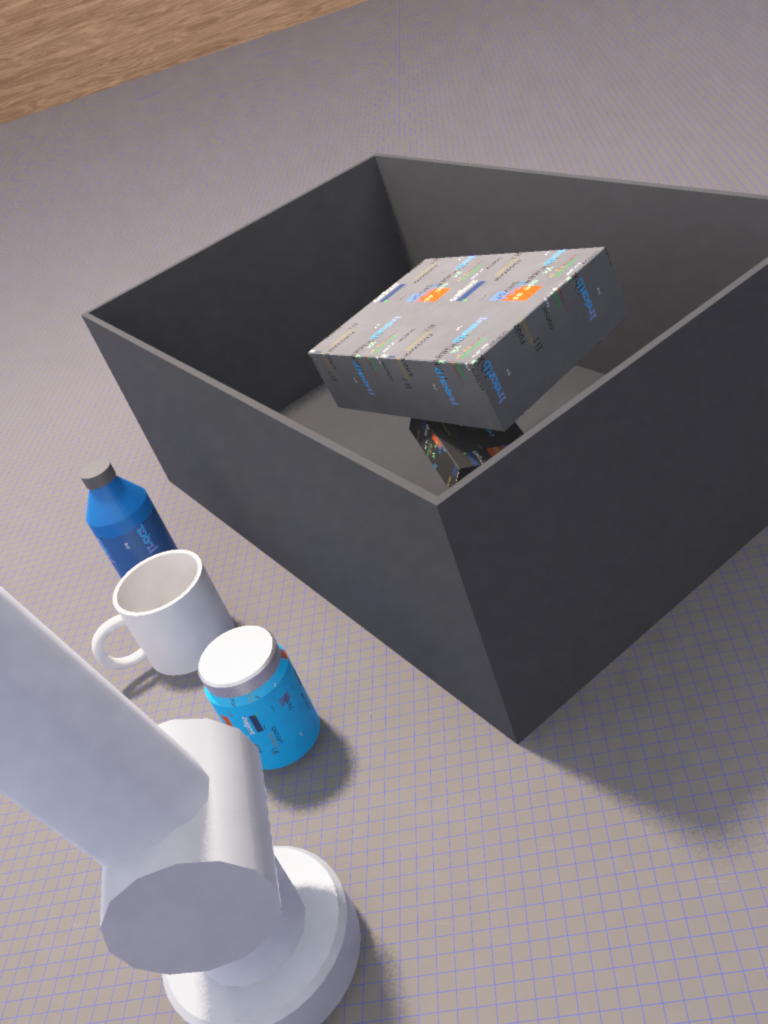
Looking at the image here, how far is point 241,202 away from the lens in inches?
75.97

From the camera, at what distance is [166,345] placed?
42.28 inches

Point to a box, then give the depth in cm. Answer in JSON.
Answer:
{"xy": [473, 336], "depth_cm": 71.8}

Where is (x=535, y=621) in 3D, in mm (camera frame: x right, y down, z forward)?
(102, 74, 657)

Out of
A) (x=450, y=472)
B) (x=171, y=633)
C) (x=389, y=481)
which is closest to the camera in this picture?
(x=389, y=481)

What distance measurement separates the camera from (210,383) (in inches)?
31.06

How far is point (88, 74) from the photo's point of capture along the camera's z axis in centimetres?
351.1

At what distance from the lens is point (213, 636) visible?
2.811 feet

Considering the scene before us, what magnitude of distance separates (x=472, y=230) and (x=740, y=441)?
466mm

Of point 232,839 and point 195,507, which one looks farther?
point 195,507

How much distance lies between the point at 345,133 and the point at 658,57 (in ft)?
2.146

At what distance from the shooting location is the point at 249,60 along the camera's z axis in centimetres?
313.0

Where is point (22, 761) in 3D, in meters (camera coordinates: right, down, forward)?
(-0.164, 0.113, 0.443)

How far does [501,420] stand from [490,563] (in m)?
0.139

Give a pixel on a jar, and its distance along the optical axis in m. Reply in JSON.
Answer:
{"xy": [260, 694], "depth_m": 0.694}

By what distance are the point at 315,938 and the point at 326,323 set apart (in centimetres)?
77.3

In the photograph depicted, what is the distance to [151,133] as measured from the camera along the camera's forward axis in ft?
8.853

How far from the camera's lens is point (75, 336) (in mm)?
1614

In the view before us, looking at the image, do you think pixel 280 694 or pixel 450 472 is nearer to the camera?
pixel 280 694
